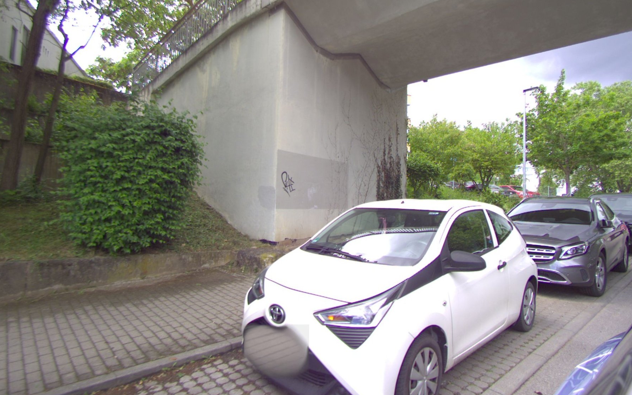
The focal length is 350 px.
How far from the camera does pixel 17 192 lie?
22.5ft

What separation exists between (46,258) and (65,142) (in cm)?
167

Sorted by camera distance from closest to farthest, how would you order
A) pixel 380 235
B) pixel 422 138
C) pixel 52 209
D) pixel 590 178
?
pixel 380 235, pixel 52 209, pixel 422 138, pixel 590 178

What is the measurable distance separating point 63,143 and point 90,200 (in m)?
0.90

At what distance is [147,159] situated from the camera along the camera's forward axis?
17.9 ft

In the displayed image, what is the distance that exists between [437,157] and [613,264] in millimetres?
9098

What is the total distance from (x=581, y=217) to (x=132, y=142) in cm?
835

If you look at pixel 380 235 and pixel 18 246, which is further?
pixel 18 246

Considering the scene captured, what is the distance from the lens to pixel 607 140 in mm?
22935

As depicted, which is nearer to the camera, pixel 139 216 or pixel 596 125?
pixel 139 216

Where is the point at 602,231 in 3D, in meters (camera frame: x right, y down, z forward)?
(4.56, 0.52, 5.75)

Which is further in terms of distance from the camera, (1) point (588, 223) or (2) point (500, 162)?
(2) point (500, 162)

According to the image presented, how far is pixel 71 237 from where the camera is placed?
553cm

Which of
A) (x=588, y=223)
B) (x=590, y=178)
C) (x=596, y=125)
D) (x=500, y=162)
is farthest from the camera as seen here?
(x=590, y=178)

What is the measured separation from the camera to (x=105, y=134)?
16.8 ft

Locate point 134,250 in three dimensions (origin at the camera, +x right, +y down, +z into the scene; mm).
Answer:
(-2987, 831, 5727)

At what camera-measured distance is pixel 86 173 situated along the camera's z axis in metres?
5.20

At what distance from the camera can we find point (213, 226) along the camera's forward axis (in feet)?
24.9

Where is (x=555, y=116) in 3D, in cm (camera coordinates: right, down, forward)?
(1616, -526, 2415)

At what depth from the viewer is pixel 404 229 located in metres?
4.44

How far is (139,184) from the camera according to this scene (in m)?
5.39

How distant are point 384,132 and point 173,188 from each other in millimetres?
6549

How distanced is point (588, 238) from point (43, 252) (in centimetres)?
794
